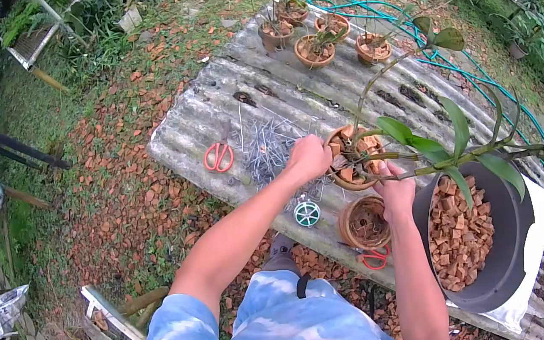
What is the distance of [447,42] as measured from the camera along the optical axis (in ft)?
0.877

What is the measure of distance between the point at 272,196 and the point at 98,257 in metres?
1.520

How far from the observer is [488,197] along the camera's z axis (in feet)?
2.187

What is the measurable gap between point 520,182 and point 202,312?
42.7 centimetres

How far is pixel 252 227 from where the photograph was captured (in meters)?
0.398

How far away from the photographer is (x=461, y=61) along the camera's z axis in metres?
1.554

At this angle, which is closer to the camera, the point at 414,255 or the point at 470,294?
the point at 414,255

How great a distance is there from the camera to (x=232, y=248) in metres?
0.369

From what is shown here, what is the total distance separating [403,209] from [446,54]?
6.126ft

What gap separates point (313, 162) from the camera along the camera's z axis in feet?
1.532

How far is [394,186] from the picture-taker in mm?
467

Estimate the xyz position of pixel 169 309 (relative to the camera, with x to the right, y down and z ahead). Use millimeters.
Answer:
(-132, 166, 269)

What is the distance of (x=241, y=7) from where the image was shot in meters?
1.733

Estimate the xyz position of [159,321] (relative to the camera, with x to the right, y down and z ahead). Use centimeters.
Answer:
(-14.2, 17.5, 25.2)

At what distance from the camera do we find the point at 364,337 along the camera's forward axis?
13.00 inches

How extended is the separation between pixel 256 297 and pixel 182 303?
11.89 inches

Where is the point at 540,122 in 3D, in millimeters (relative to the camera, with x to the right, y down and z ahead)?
(2325, -526, 1323)

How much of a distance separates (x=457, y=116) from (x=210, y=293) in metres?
0.407

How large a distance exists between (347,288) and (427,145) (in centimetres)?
121.2

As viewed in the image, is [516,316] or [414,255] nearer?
[414,255]
